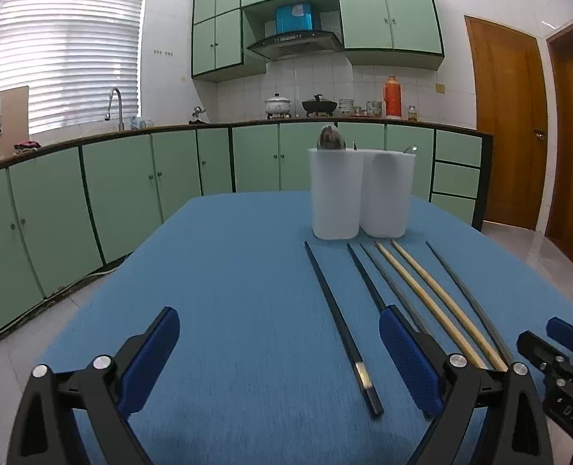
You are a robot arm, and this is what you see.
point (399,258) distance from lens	29.2 cm
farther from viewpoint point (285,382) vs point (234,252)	Point (234,252)
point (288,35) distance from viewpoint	162.1 cm
